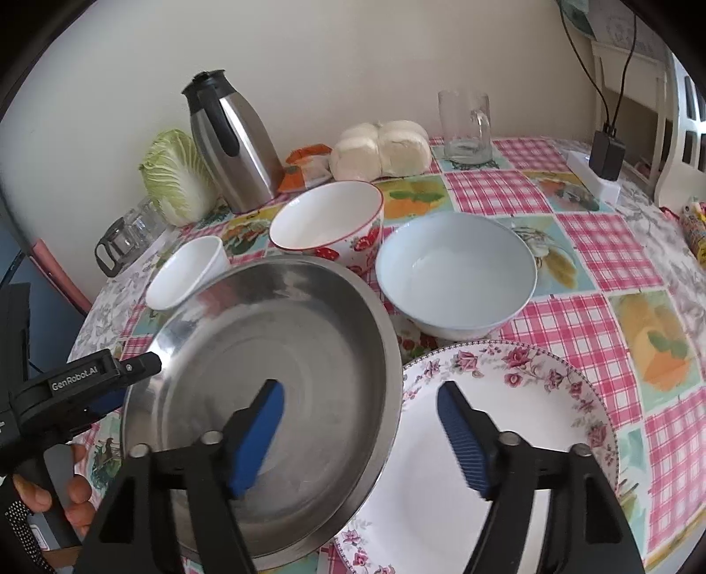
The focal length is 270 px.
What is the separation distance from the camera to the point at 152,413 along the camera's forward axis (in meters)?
0.170

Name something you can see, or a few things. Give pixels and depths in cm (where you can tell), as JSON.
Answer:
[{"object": "steel pan", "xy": [274, 375]}, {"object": "floral plate", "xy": [521, 375], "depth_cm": 15.4}, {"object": "pale blue bowl", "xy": [456, 272], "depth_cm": 20.3}, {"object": "strawberry-print bowl", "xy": [326, 220], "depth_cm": 27.8}, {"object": "small white bowl", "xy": [188, 274], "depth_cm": 30.5}]

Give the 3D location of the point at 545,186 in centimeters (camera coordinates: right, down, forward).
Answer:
(26.0, -17.2, 28.0)

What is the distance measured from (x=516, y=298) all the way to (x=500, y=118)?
20.34 inches

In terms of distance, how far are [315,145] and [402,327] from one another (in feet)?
1.383

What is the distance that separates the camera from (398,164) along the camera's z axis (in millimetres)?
345

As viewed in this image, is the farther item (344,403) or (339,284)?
(339,284)

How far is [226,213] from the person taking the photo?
46.5cm

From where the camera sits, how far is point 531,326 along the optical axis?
0.186 metres

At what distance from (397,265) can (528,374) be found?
0.124 metres

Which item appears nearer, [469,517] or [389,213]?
[469,517]

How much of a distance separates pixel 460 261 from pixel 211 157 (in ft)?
1.398

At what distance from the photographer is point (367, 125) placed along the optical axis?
0.372 meters

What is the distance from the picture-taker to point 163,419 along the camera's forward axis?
174 millimetres

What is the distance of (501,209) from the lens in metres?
0.272

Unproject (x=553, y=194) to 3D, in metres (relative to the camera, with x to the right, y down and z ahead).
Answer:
(0.262, -0.157, 0.268)

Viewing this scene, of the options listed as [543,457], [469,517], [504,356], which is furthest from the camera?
[504,356]

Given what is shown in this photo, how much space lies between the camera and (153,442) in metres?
0.155
